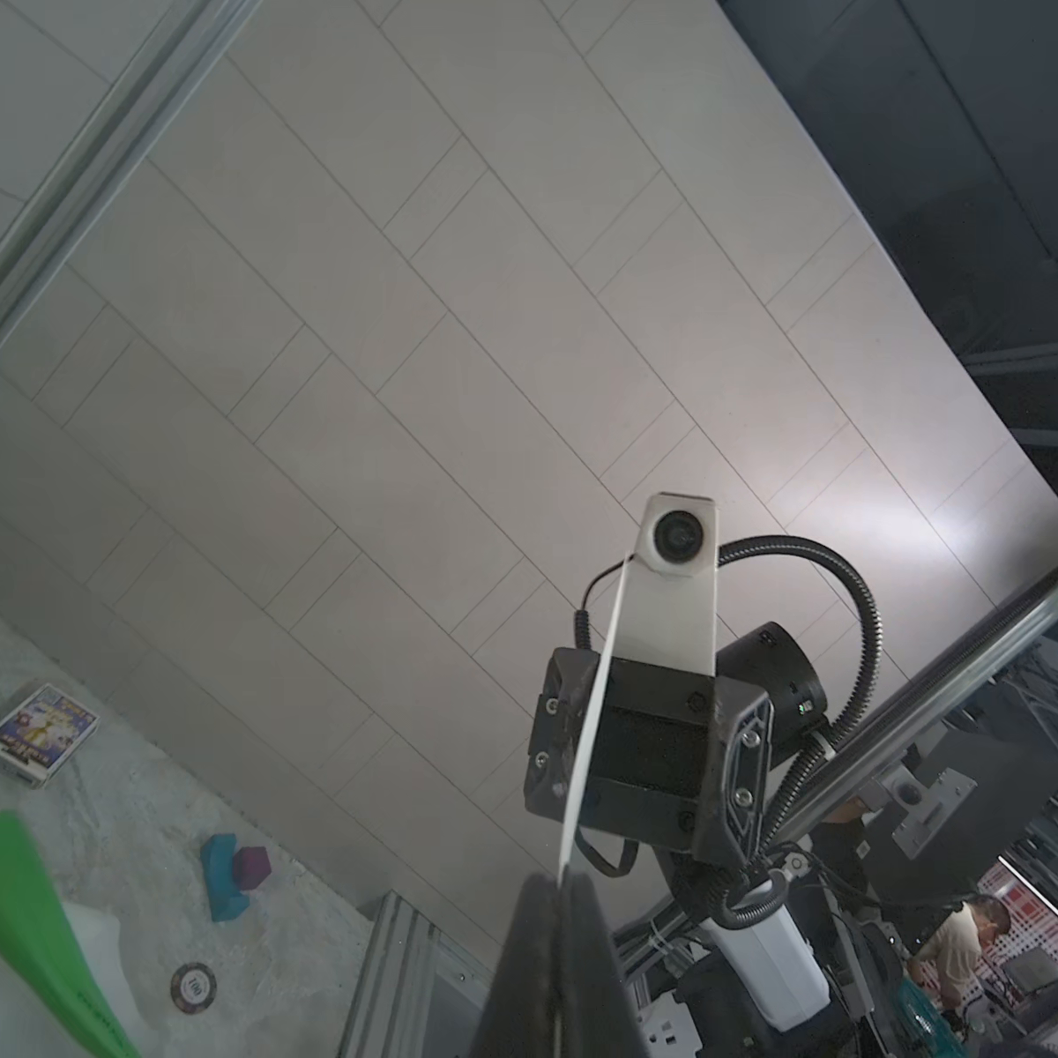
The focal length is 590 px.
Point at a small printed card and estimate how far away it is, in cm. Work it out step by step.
Location: (48, 725)
Opposite edges: (12, 710), (65, 759)
Span in pixels = sqrt((65 - 12)^2 + (759 - 710)^2) = 72 px
Actual span ≈ 6.3 cm
Depth = focal length * actual span / span in pixels = 590 * 6.3 / 72 = 51.6 cm
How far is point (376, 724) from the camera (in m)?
0.708
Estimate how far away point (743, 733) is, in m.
0.242
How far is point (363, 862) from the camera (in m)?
0.749
